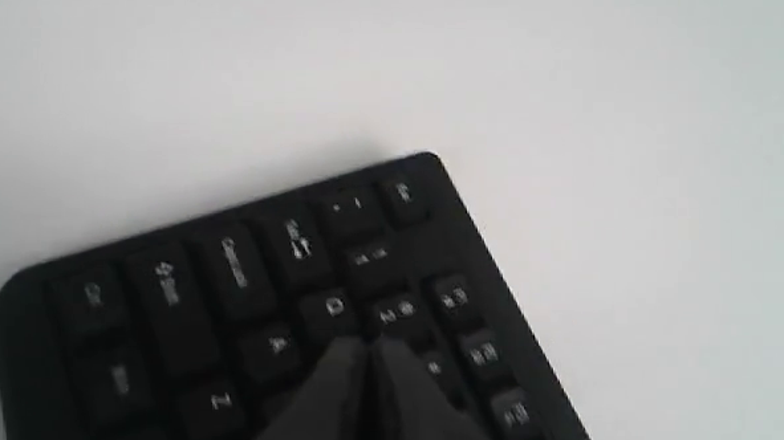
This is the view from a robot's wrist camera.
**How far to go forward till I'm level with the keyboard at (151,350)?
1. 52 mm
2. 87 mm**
1

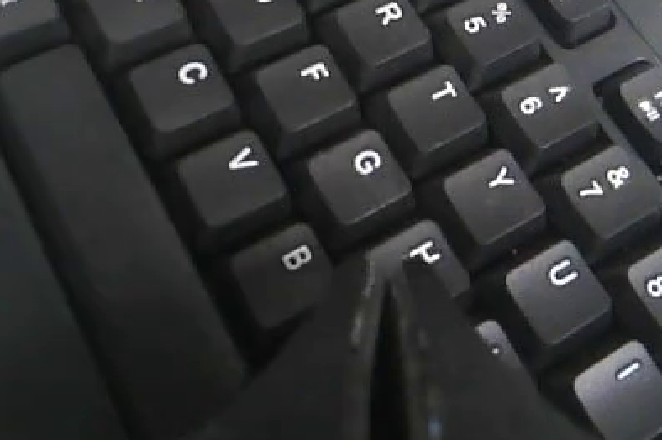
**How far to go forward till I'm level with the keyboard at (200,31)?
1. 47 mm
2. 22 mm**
1

